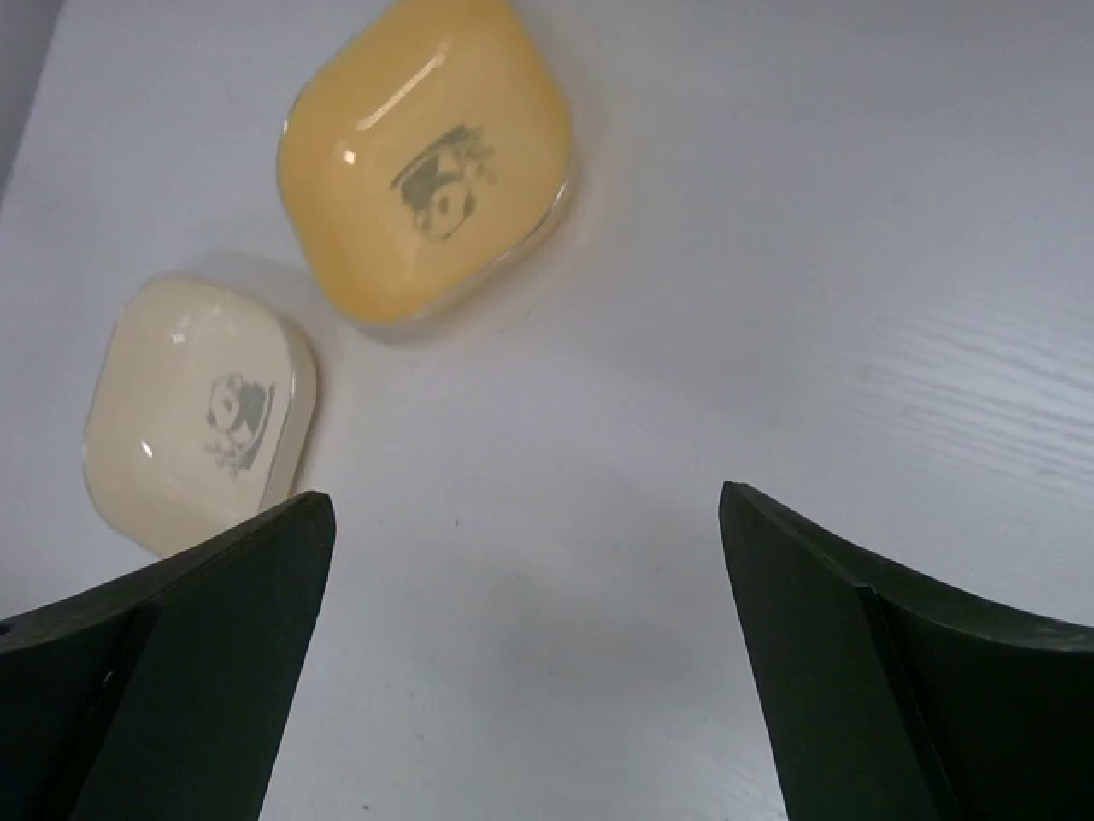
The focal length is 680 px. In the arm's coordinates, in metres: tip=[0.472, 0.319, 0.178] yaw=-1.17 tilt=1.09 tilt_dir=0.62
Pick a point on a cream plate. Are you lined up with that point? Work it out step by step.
Cream plate: pixel (199, 409)
Going straight down, the gripper lands at: (672, 516)
Offset right in the picture ≈ -0.270 m
Offset up in the picture ≈ 0.067 m
Picture right, in the arm's axes = (cos(yaw), sin(yaw)) = (cos(-1.17), sin(-1.17)) = (0.390, -0.921)
Picture up, in the arm's axes = (-sin(yaw), cos(yaw)) = (0.921, 0.390)
Move = offset right × picture right + offset up × picture up = -0.270 × (0.390, -0.921) + 0.067 × (0.921, 0.390) = (-0.044, 0.275) m
Target = tip + move = (0.472, 0.319) + (-0.044, 0.275) = (0.428, 0.594) m
Distance to move = √((-0.044)² + 0.275²) = 0.278 m
Lined up (within 0.02 m)? 0.278 ≥ 0.02, so no
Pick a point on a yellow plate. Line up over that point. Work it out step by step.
Yellow plate: pixel (424, 158)
Going straight down, the gripper lands at: (672, 516)
Offset right in the picture ≈ -0.114 m
Offset up in the picture ≈ 0.180 m
Picture right, in the arm's axes = (cos(yaw), sin(yaw)) = (cos(-1.17), sin(-1.17)) = (0.390, -0.921)
Picture up, in the arm's axes = (-sin(yaw), cos(yaw)) = (0.921, 0.390)
Move = offset right × picture right + offset up × picture up = -0.114 × (0.390, -0.921) + 0.180 × (0.921, 0.390) = (0.121, 0.175) m
Target = tip + move = (0.472, 0.319) + (0.121, 0.175) = (0.593, 0.494) m
Distance to move = √(0.121² + 0.175²) = 0.213 m
Lined up to begin with (within 0.02 m)? 0.213 ≥ 0.02, so no
